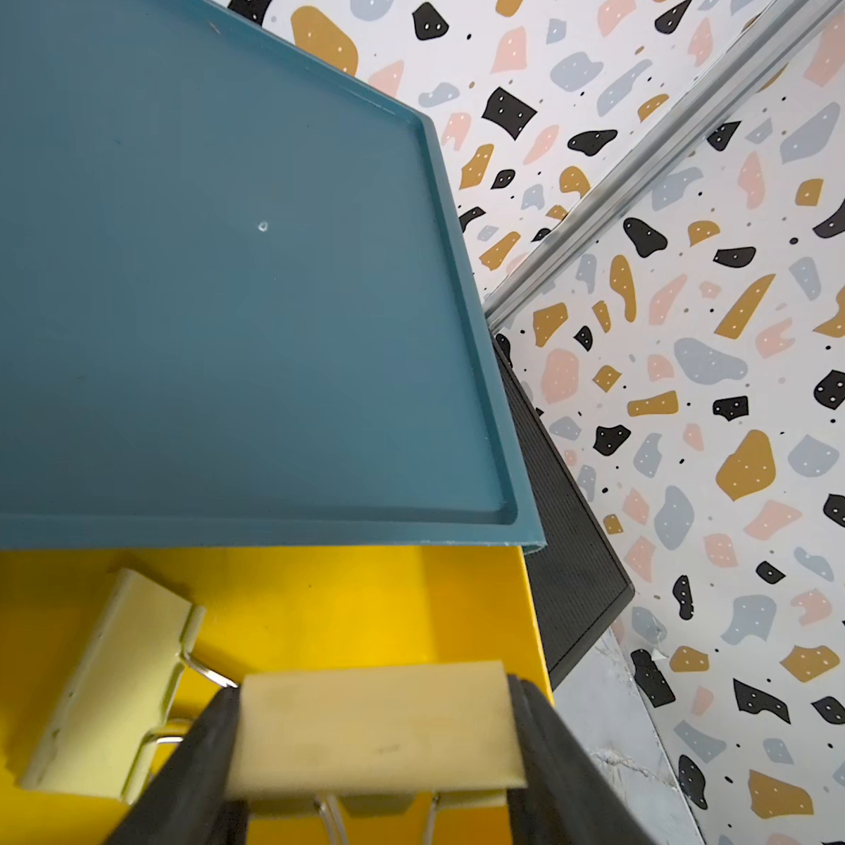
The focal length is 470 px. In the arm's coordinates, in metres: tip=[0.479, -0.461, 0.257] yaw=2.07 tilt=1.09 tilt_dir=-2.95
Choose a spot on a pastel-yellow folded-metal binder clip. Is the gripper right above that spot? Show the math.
Pastel-yellow folded-metal binder clip: pixel (365, 716)
Spot straight below the gripper: (376, 708)
Gap right in the picture ~ -0.011 m
Gap up in the picture ~ -0.002 m
Picture right, in the arm's axes = (cos(yaw), sin(yaw)) = (cos(2.07), sin(2.07)) = (-0.479, 0.878)
Picture up, in the arm's axes = (-sin(yaw), cos(yaw)) = (-0.878, -0.479)
Move = gap right * picture right + gap up * picture up = -0.011 * (-0.479, 0.878) + (-0.002) * (-0.878, -0.479) = (0.007, -0.009) m
Target = tip + move = (0.479, -0.461) + (0.007, -0.009) = (0.486, -0.470) m
Distance to move = sqrt(0.007**2 + (-0.009)**2) = 0.011 m
Lined up (within 0.02 m)? 0.011 < 0.02, so yes
